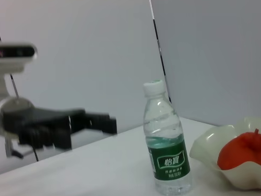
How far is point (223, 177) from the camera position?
466 millimetres

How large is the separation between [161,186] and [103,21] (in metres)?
0.512

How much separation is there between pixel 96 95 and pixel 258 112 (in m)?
0.423

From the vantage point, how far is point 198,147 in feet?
1.703

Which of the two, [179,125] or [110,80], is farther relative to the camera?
[110,80]

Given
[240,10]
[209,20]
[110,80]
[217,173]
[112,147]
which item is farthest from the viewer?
[110,80]

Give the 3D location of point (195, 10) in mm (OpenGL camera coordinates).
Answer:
(144, 196, -733)

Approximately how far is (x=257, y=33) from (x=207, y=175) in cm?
27.1

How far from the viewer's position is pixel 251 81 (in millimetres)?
634

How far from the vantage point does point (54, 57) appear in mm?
836

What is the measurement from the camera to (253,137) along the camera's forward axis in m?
0.469

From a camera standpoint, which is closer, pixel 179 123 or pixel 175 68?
pixel 179 123

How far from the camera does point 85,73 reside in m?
0.865

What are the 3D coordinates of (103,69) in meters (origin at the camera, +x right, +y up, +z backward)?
(-0.073, 0.077, -0.879)

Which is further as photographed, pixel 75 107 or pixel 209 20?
pixel 75 107

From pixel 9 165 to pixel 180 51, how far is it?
1.703 feet

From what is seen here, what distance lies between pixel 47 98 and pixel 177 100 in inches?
13.91

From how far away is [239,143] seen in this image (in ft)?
1.530

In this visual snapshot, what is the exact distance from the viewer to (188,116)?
0.882 m

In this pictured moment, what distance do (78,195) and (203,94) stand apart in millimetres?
392

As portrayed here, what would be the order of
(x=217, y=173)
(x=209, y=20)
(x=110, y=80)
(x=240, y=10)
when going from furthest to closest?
(x=110, y=80)
(x=209, y=20)
(x=240, y=10)
(x=217, y=173)

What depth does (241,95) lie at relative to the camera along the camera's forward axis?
0.673m

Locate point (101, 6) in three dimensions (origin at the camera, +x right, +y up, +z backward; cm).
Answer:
(-7.7, 23.7, -85.8)
